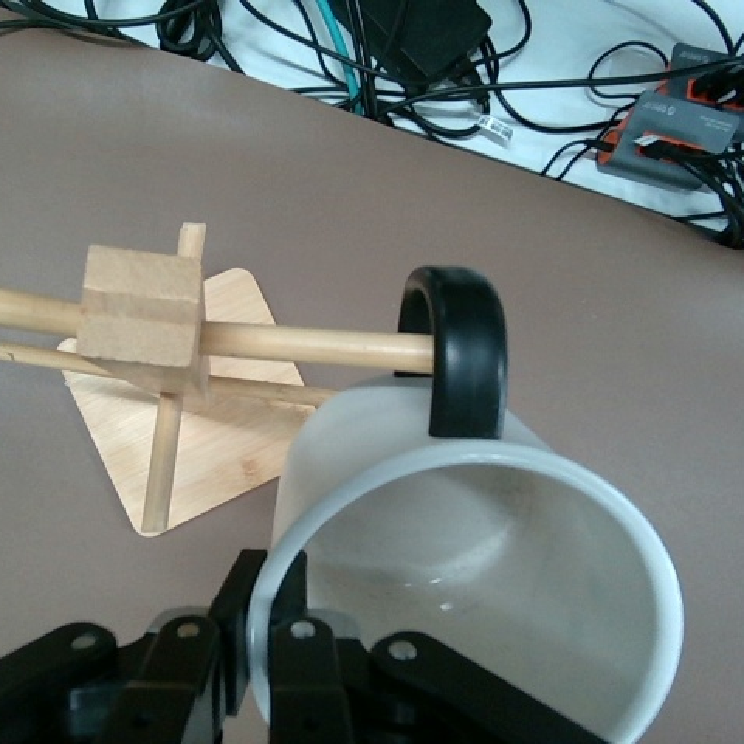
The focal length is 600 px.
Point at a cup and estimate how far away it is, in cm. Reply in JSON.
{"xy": [482, 543], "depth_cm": 18.9}
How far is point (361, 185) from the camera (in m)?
0.50
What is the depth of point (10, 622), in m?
0.43
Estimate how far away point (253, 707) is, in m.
0.45
